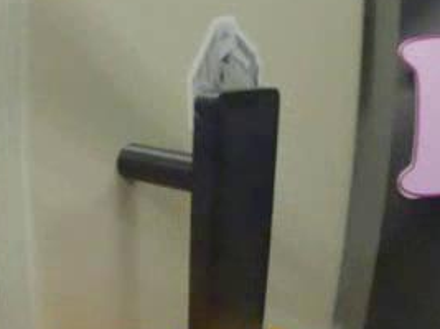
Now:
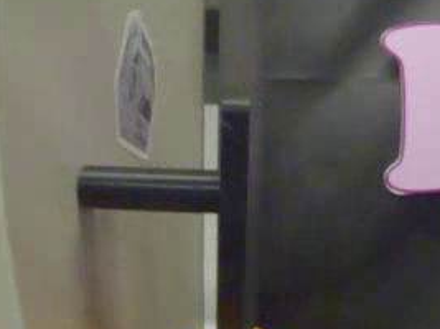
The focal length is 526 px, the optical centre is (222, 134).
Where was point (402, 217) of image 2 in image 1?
[410, 219]
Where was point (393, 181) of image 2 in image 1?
[405, 185]
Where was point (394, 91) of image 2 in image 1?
[408, 100]
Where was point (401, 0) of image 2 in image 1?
[414, 14]
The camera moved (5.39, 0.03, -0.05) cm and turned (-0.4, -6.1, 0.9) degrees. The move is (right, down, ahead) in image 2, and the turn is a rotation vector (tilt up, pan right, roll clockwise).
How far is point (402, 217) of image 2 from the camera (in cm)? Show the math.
Match in image 1: (410, 219)
Lens distortion: too large to triangulate
Estimated depth ≈ 37.8 cm
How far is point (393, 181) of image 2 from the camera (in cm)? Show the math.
Match in image 1: (405, 185)
Lens distortion: too large to triangulate
Estimated depth ≈ 37.3 cm
